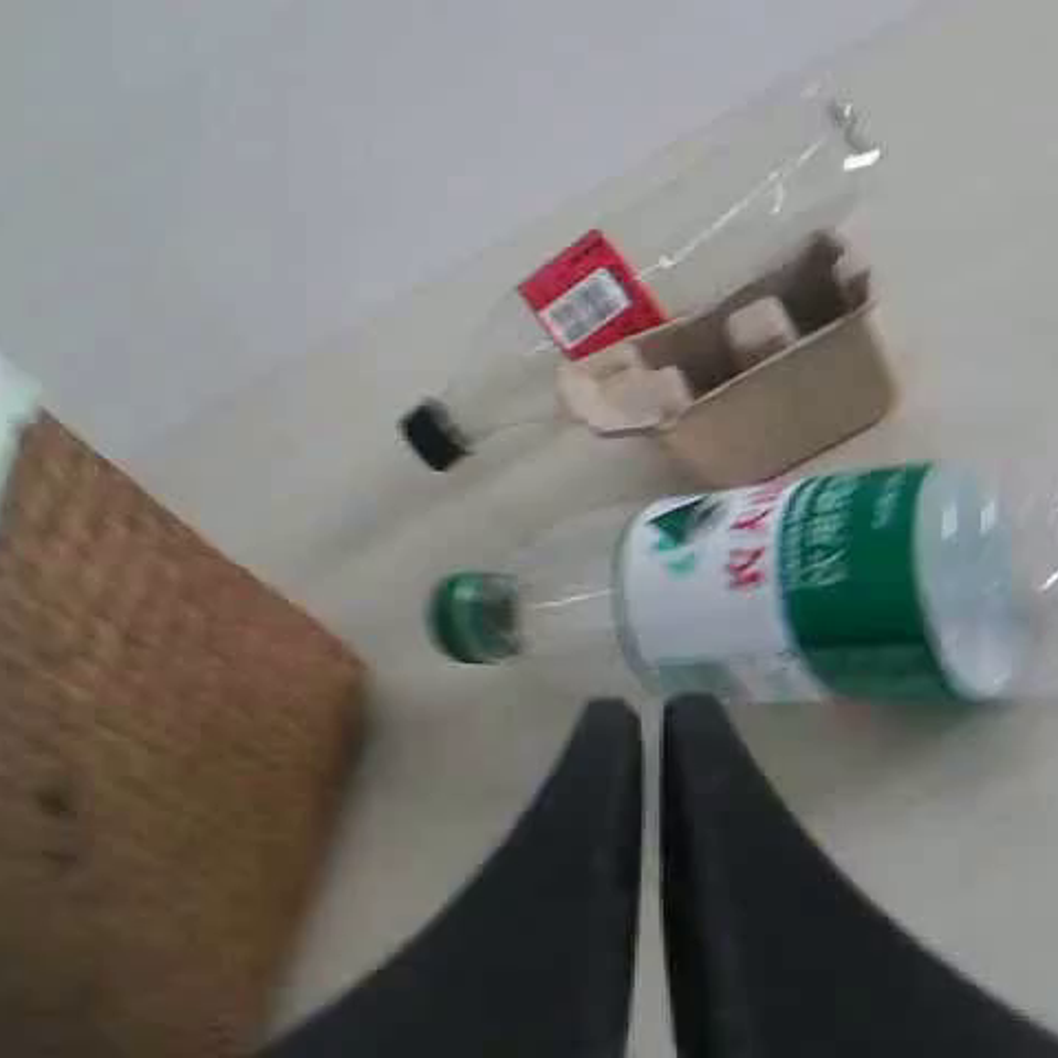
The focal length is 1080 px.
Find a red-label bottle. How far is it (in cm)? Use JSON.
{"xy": [596, 309], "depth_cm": 46.3}
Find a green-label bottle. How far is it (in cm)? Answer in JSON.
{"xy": [836, 583], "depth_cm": 27.4}
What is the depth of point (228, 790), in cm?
37.6
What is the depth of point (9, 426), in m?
0.336
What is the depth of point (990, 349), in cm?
38.3
